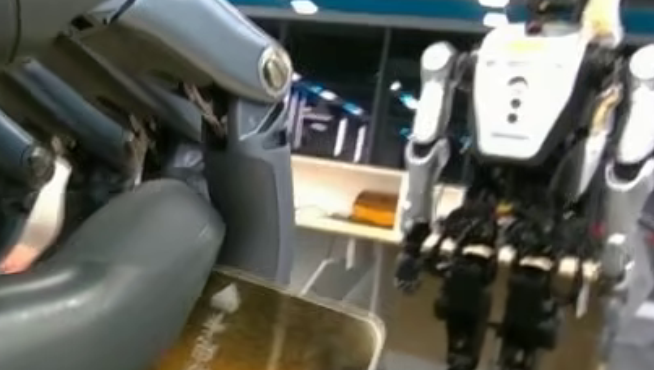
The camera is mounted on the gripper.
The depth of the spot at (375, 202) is 301.9 centimeters.
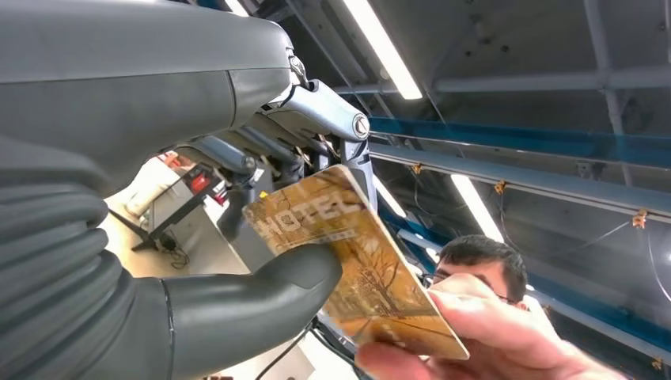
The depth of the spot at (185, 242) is 146.6 centimeters.
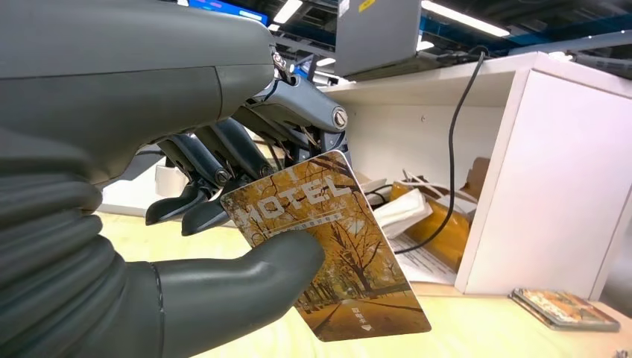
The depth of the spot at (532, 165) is 31.2 centimeters.
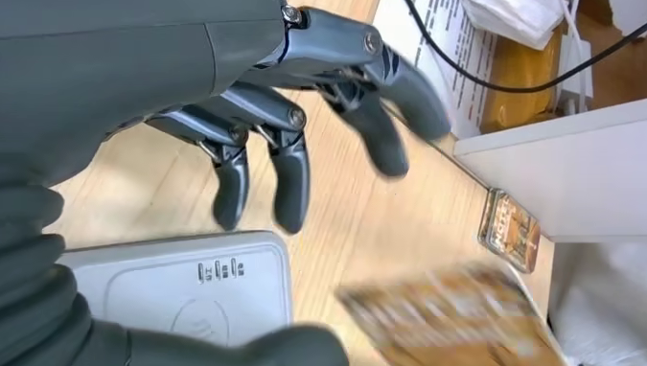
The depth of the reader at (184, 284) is 17.9 centimeters.
